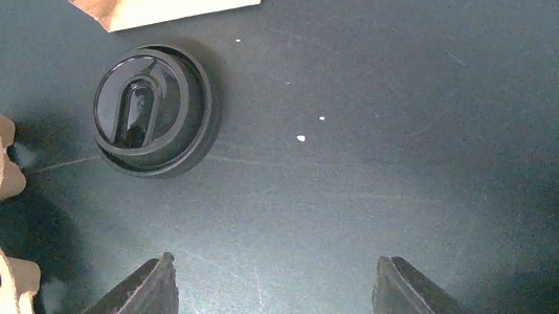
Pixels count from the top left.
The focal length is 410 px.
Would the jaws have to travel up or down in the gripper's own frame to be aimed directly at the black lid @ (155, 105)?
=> Down.
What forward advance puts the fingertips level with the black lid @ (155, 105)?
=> Approximately 6.3in.
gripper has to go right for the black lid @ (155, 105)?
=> No.
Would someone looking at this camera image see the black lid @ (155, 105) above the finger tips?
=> Yes.
